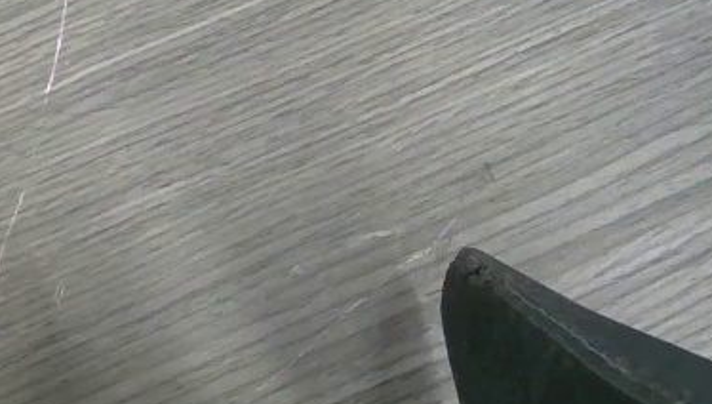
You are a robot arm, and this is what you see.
Q1. Tell me the distance from the viewpoint to point (181,225). No need to be exact.
A1. About 178 millimetres.

Q2. Camera-to-point (452,338) range? No need to be exact.
A2. About 150 millimetres.

Q3. What's the depth of point (549,162) in this frame? No need to be exact.
A3. About 191 millimetres.

